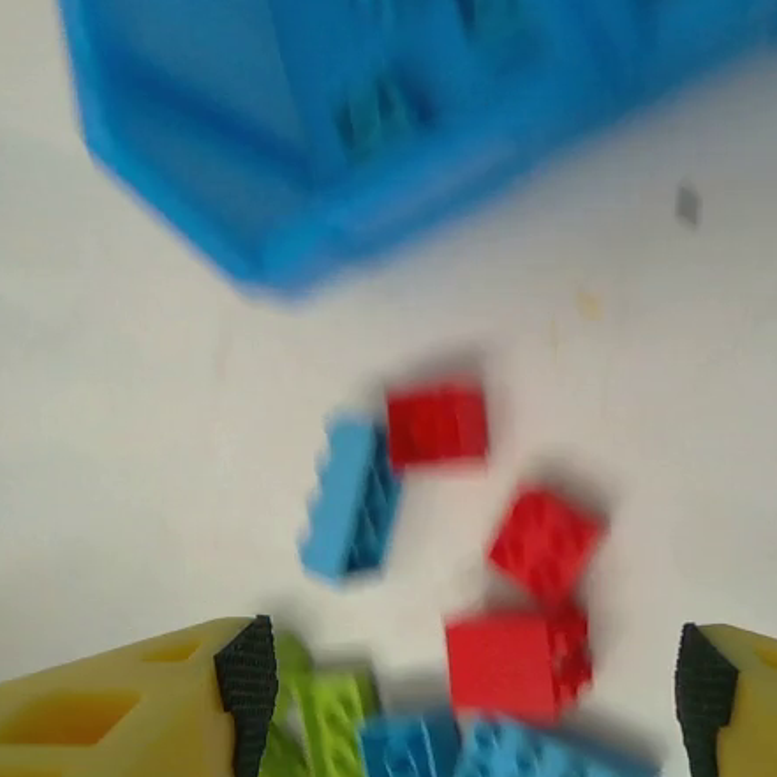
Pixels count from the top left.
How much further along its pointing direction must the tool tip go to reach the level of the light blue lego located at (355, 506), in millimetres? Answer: around 144 mm
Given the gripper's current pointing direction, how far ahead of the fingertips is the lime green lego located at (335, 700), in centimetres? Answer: around 12.7 cm
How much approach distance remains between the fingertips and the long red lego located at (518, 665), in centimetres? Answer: around 9.5 cm
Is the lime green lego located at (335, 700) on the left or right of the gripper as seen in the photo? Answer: left
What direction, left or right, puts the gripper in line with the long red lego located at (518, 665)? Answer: right
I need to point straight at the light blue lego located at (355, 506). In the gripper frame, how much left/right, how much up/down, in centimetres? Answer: 4.5 cm to the left and 7.7 cm down
